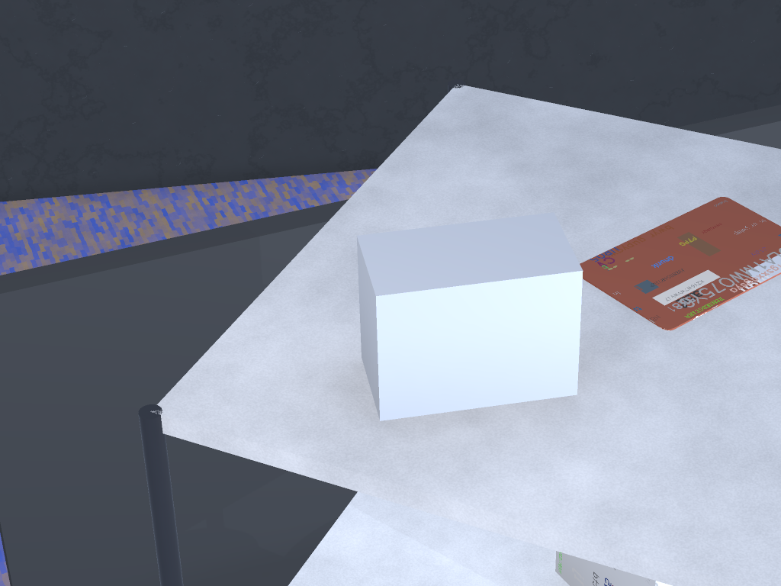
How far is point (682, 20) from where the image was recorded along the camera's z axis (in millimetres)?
3347

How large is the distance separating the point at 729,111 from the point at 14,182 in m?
1.367

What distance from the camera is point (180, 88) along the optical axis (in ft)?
10.778

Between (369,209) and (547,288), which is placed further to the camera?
(369,209)

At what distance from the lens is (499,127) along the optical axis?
2.617ft

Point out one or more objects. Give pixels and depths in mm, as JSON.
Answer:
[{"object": "card", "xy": [689, 263], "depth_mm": 703}]

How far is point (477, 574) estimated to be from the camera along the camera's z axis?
2.589ft

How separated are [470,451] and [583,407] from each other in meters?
0.047

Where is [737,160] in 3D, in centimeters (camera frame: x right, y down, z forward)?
(14.8, -5.7, 76.9)

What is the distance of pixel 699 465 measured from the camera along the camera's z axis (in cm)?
60.4

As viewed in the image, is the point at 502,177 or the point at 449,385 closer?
the point at 449,385

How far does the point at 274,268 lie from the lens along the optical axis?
1142 millimetres

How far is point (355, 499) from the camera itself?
2.730 ft

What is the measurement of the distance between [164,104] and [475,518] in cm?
277.5

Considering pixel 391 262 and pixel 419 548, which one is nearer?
pixel 391 262

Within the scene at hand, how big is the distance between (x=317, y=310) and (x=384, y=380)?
7.5 cm

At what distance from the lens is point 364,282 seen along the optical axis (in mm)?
622

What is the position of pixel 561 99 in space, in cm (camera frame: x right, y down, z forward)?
(32.4, -36.6, 340.7)
